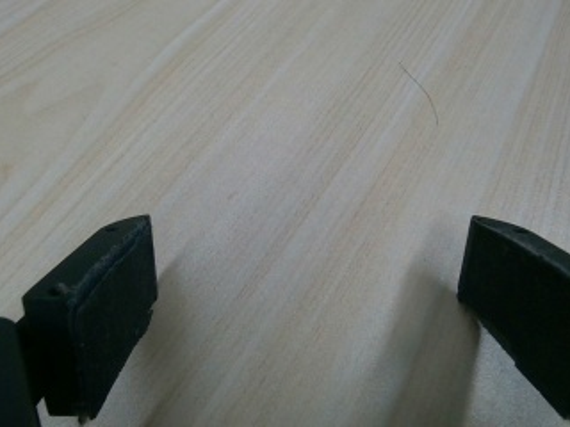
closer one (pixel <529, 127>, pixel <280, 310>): Pixel <280, 310>.
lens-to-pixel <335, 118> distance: 13.2 centimetres.
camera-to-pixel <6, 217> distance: 11.2 centimetres.
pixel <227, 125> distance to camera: 13.0 centimetres.
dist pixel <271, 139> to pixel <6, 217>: 8.4 centimetres.
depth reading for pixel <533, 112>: 13.5 centimetres.
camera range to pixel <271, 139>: 12.7 centimetres.
